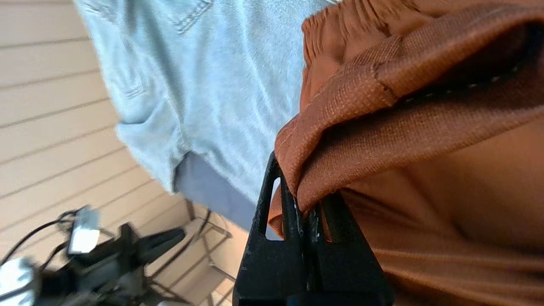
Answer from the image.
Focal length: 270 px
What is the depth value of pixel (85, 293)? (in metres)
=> 0.381m.
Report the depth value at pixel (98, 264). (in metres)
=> Close to 0.378m.
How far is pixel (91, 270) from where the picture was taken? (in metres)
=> Looks like 0.376m.
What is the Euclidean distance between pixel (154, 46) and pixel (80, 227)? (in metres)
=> Around 0.266m.
